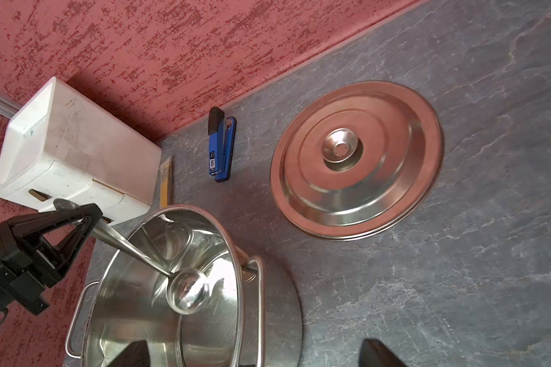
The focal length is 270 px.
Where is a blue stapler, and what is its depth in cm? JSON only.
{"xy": [222, 127], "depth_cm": 57.9}
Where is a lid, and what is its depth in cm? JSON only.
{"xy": [356, 163], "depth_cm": 39.7}
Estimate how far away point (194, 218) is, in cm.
35.3
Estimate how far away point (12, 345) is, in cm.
63.4
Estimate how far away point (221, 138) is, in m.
0.569
